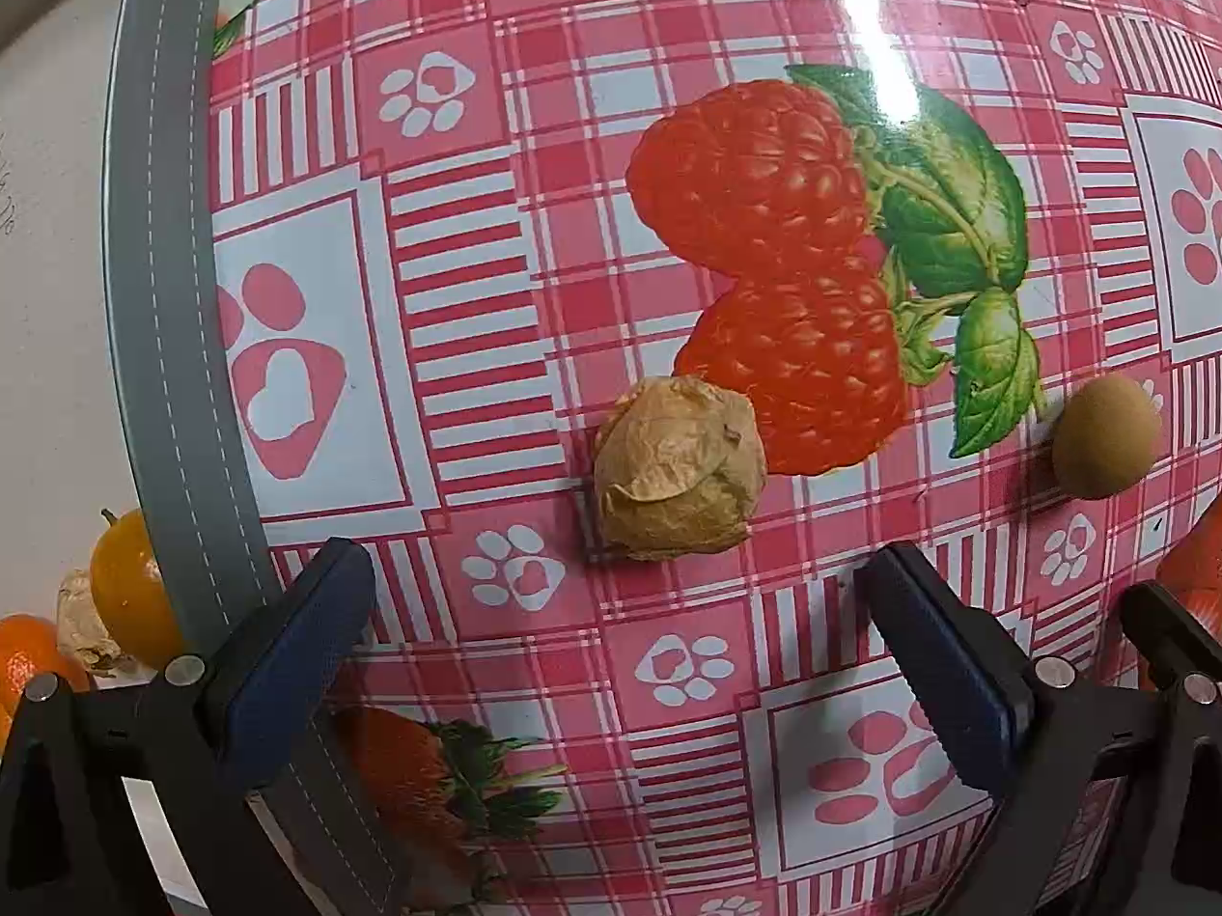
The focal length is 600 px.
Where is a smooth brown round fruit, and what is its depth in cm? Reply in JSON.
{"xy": [1110, 426], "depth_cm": 9.0}
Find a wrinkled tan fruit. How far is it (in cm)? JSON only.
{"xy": [676, 452], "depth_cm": 8.7}
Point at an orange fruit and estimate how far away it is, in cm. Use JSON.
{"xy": [151, 634], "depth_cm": 7.8}
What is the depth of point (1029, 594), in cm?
11.2
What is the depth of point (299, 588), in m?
0.088
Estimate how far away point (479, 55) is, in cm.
10.3
